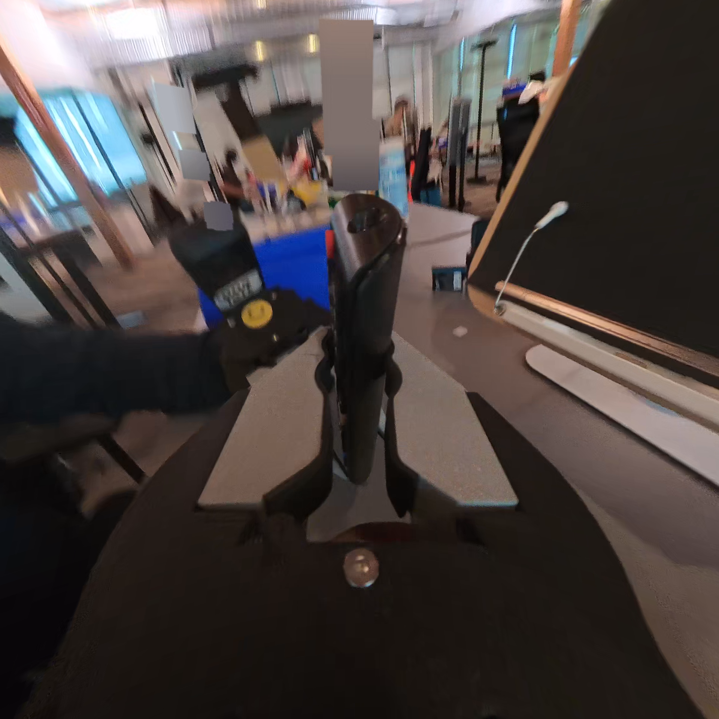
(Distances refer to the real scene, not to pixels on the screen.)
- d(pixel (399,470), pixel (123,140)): 698.3cm
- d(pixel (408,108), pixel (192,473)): 533.4cm
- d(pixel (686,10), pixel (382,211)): 29.9cm
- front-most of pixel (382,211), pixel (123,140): Pixel (382,211)
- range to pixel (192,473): 6.8cm
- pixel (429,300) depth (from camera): 50.8cm
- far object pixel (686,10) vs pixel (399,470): Pixel (686,10)
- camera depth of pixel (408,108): 408.9cm
